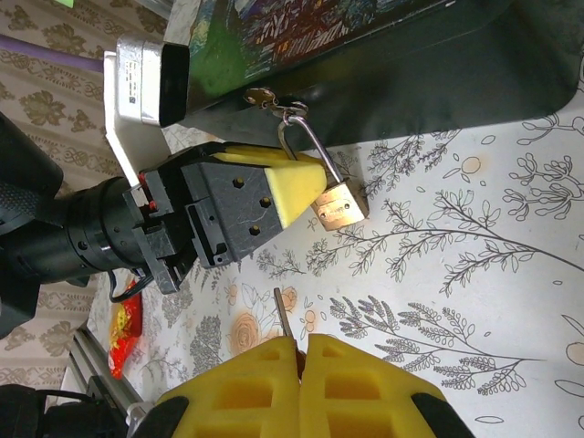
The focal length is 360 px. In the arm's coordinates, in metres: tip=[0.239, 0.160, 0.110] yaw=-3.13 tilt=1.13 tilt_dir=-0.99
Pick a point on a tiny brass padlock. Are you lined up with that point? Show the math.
Tiny brass padlock: at (340, 204)
Going straight down, the gripper lands at: (468, 361)
Gap right in the image ≈ -0.046 m
Gap up in the image ≈ 0.086 m
Image right, in the arm's axes = (cos(yaw), sin(yaw)) = (cos(-3.13), sin(-3.13)) = (-1.000, -0.012)
Image up, in the arm's axes = (-sin(yaw), cos(yaw)) = (0.012, -1.000)
Move = gap right · image right + gap up · image up = -0.046 · (-1.000, -0.012) + 0.086 · (0.012, -1.000) = (0.047, -0.085) m
Goal = tip + move = (0.239, 0.160) + (0.047, -0.085) = (0.286, 0.075) m
Length of the move = √(0.047² + (-0.085)²) = 0.097 m
Lined up (within 0.02 m)? 0.097 ≥ 0.02, so no
